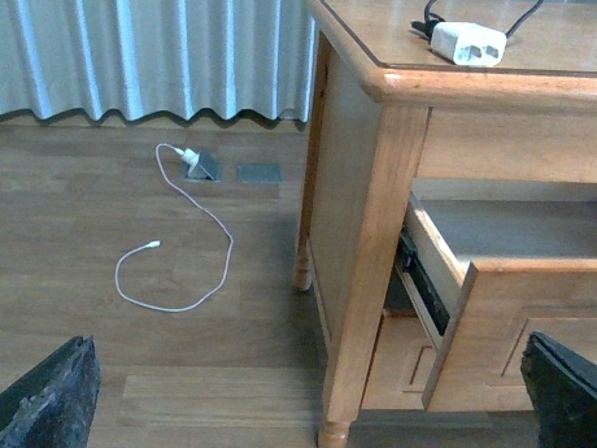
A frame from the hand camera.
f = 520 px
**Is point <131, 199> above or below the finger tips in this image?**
Above.

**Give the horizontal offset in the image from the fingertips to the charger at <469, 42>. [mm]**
150 millimeters right.

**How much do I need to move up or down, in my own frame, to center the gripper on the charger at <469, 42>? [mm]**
16 millimeters up.

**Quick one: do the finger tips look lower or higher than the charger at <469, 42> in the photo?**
Lower.

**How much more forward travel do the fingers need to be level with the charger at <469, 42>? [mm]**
Roughly 324 millimeters.

